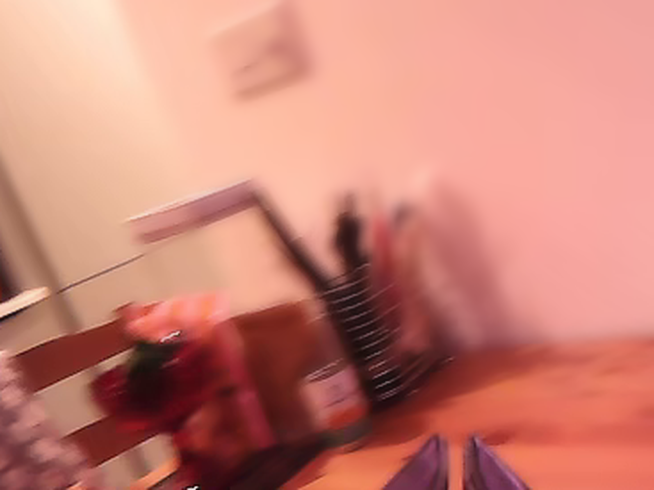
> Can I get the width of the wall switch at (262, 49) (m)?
0.098 m.
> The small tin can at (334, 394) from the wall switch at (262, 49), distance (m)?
0.466 m.
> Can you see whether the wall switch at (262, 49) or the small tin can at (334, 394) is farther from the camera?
The wall switch.
